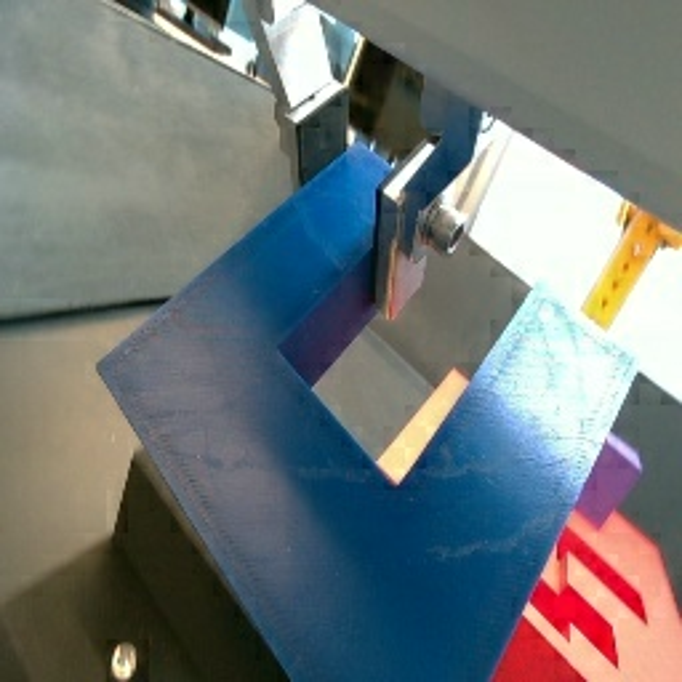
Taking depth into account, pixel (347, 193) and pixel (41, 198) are 10.7 inches apart.
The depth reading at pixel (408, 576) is 3.3 inches.
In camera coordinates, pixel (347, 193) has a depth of 5.3 inches.
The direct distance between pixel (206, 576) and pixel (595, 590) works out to 10.7 inches.
